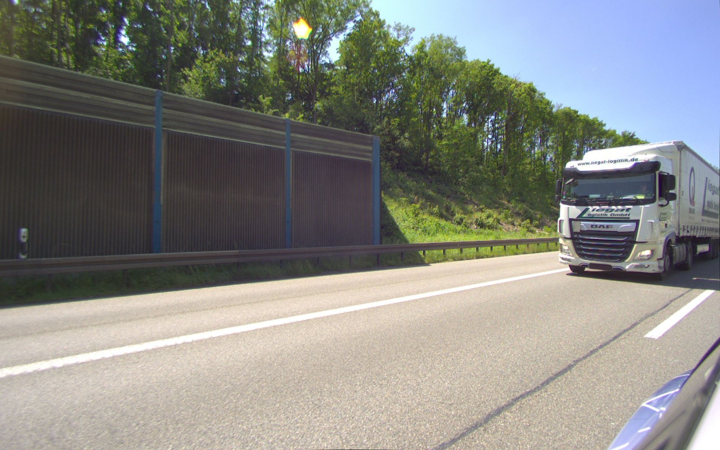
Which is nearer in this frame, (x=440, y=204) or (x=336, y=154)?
(x=336, y=154)

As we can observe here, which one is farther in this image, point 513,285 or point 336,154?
point 336,154

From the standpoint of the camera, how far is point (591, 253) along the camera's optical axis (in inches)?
428

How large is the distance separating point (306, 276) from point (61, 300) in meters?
5.34

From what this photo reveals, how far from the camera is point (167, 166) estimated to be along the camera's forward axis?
1009 centimetres

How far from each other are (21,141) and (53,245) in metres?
2.29

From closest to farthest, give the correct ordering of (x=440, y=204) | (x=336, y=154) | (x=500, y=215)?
(x=336, y=154) < (x=440, y=204) < (x=500, y=215)

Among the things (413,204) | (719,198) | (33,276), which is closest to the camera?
(33,276)

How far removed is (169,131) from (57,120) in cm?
240

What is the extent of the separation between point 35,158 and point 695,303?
1399 centimetres

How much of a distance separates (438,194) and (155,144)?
121 feet

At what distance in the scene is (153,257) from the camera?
28.2ft

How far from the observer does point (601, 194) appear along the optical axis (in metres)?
10.7

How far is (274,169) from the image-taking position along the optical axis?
480 inches

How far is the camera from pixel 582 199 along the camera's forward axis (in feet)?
36.2

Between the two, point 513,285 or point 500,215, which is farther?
point 500,215

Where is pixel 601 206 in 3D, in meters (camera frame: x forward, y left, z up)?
(10.60, -7.01, 0.40)

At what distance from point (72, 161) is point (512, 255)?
1713 centimetres

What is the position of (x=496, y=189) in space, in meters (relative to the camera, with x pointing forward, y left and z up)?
(61.37, -23.27, 4.97)

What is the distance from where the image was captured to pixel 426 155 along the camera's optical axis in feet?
191

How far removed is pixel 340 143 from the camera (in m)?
14.1

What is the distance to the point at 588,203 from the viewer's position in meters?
10.8

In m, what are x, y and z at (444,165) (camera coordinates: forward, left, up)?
(63.59, -15.25, 8.98)
